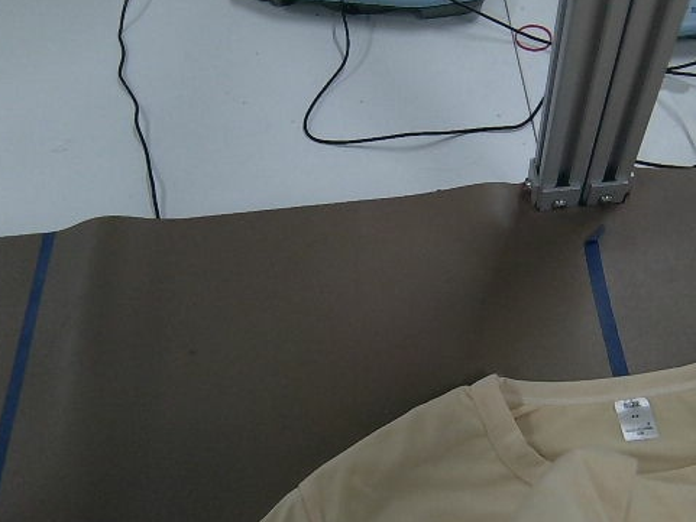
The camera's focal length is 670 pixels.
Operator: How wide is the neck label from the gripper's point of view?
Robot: 2.1cm
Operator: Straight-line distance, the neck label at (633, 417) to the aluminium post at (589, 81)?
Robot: 19.9cm
